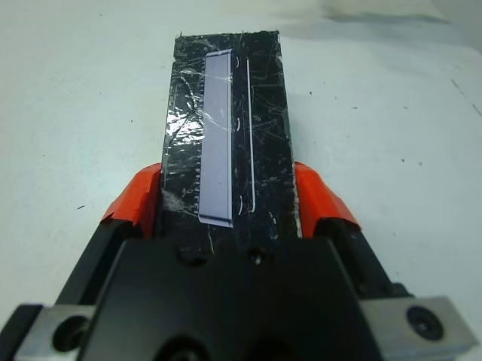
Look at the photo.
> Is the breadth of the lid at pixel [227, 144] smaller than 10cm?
yes
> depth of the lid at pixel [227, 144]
around 10.7cm
